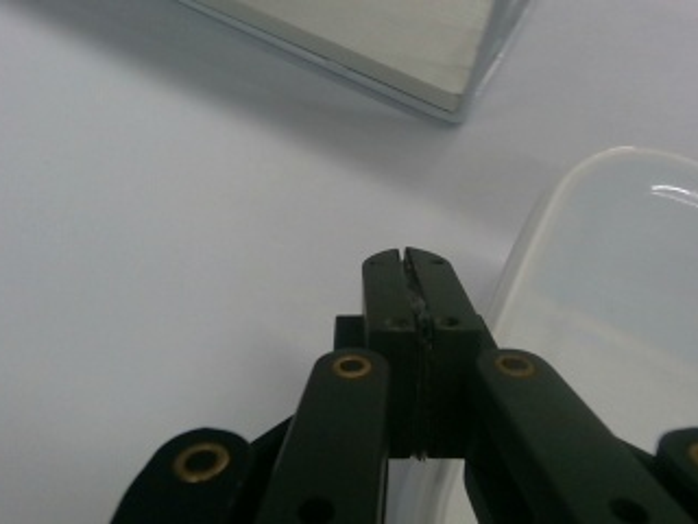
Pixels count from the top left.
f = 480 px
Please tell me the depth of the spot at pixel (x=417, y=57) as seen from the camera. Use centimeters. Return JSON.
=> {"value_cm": 19.6}
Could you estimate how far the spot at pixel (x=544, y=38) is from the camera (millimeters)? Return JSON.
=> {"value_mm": 221}
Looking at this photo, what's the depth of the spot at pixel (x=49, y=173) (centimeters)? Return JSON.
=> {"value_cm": 18.5}
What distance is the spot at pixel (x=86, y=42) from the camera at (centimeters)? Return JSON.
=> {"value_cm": 21.5}
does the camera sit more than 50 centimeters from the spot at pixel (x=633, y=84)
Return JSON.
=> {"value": false}
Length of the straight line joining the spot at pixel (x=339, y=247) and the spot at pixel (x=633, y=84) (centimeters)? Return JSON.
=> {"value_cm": 15.7}
